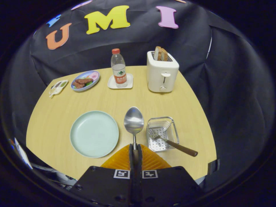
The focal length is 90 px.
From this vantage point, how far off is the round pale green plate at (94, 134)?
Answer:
12 inches
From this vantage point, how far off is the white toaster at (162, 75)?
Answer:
13 inches
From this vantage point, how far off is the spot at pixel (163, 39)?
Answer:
20 inches
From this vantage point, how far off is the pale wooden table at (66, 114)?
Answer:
14 inches
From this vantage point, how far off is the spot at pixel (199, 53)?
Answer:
21 inches
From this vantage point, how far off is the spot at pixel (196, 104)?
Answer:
15 inches
